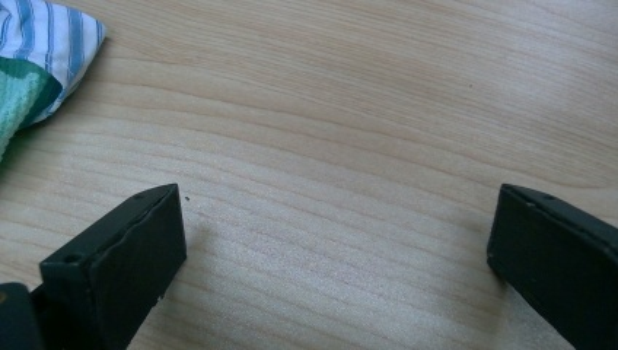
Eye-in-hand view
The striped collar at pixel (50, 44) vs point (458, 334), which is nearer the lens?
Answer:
point (458, 334)
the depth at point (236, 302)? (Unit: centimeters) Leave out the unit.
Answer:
8.8
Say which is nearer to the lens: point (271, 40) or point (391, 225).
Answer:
point (391, 225)
